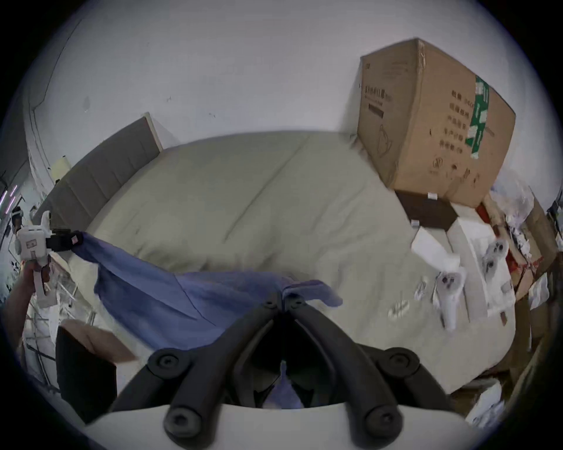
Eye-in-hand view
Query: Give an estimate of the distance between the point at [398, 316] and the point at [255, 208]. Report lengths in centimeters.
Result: roughly 42.2 centimeters
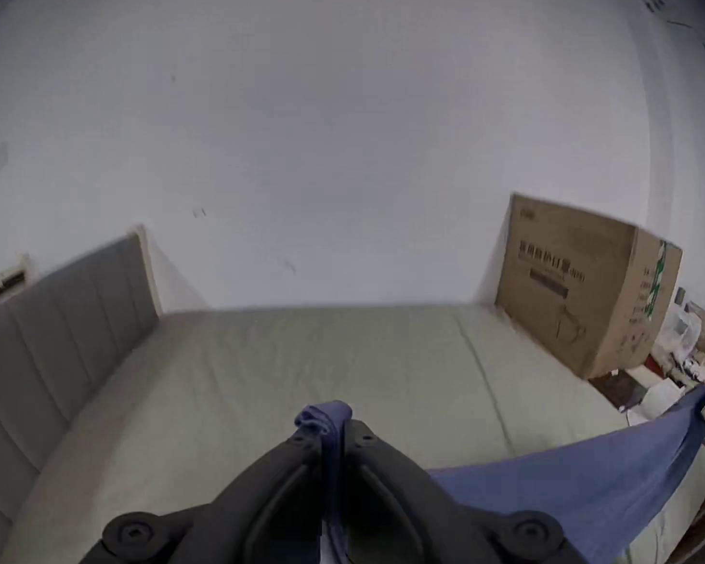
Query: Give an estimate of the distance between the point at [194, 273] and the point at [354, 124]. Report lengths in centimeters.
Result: roughly 82.7 centimeters
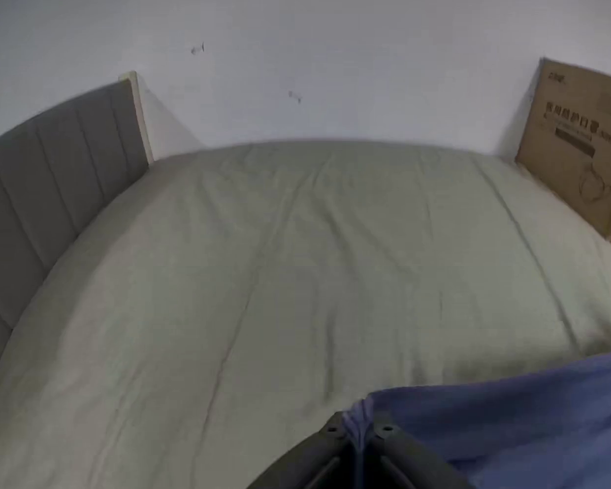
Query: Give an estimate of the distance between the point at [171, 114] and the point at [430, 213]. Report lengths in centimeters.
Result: roughly 98.9 centimeters
